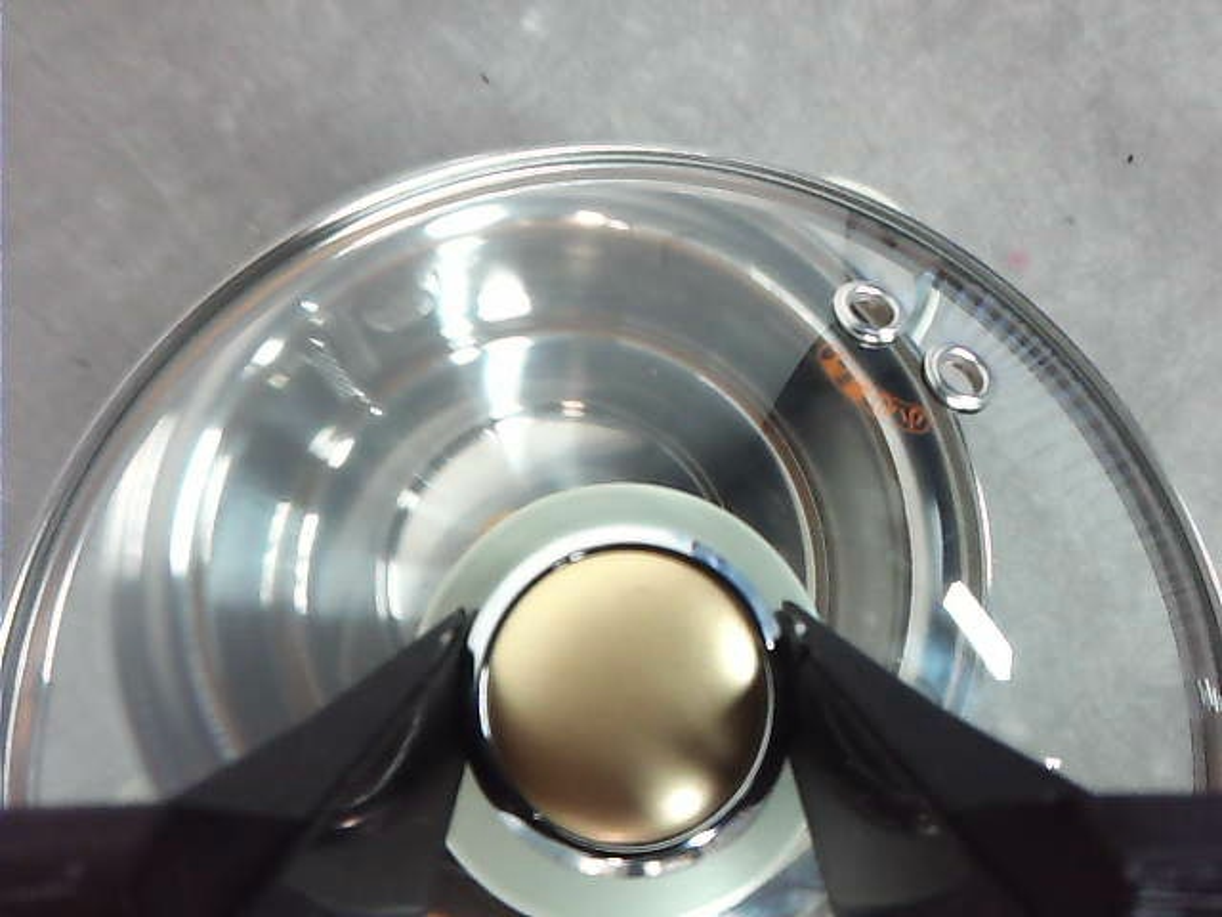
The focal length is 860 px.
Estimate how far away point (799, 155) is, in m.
0.432
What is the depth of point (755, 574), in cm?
15.1
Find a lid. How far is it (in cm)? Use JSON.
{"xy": [201, 558], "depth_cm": 18.8}
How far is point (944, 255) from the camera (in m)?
0.202
